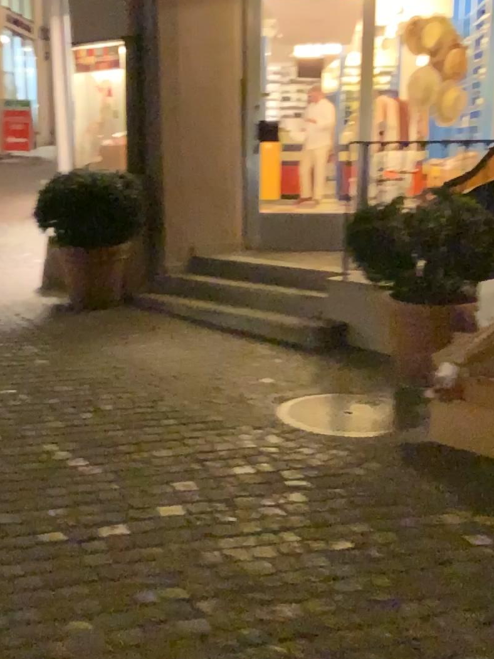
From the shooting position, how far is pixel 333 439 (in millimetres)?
4501

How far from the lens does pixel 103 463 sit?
4.08 metres

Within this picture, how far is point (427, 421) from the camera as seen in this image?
454 centimetres

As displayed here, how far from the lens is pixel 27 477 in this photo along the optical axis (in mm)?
3887

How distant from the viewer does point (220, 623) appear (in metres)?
2.82

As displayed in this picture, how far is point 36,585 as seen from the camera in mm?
2999

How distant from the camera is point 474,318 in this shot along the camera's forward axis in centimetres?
489

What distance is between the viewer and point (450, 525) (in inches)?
141

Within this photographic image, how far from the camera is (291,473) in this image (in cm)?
405
